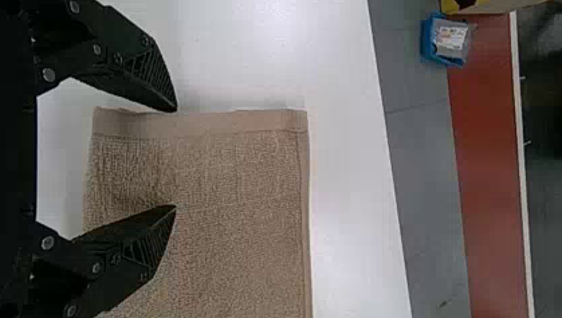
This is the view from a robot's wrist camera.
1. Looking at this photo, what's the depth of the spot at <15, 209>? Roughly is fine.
10 cm.
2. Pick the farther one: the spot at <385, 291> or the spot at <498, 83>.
The spot at <498, 83>.
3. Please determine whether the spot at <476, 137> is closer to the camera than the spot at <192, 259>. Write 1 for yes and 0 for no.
0
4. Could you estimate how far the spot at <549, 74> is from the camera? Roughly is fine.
251 cm.
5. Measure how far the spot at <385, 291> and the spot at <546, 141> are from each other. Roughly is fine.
314 cm.
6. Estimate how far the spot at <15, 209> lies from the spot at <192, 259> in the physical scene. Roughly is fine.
13 cm.
